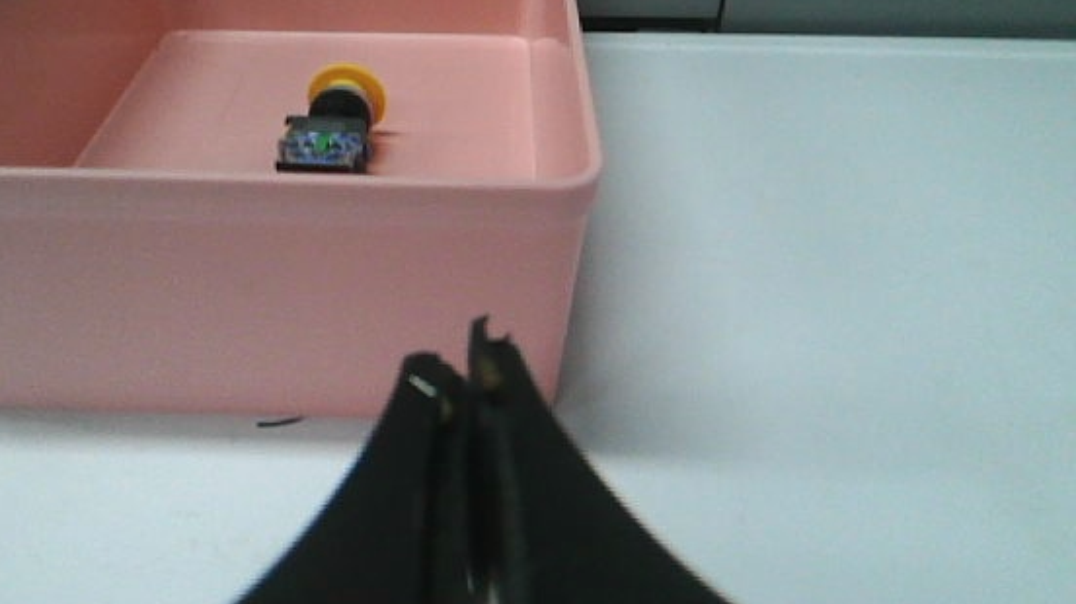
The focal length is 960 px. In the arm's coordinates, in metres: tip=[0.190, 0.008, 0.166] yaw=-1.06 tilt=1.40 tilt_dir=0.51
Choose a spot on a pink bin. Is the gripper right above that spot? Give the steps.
Pink bin: pixel (69, 226)
Spot straight below the gripper: below the image
Error right in the image ≈ -0.116 m
Error up in the image ≈ 0.145 m
Image right, in the arm's axes = (cos(yaw), sin(yaw)) = (cos(-1.06), sin(-1.06)) = (0.489, -0.872)
Image up, in the arm's axes = (-sin(yaw), cos(yaw)) = (0.872, 0.489)
Move = error right * image right + error up * image up = -0.116 * (0.489, -0.872) + 0.145 * (0.872, 0.489) = (0.070, 0.172) m
Goal = tip + move = (0.190, 0.008) + (0.070, 0.172) = (0.260, 0.180) m
Length of the move = sqrt(0.070^2 + 0.172^2) = 0.186 m
Lined up (within 0.02 m)? 0.186 >= 0.02, so no
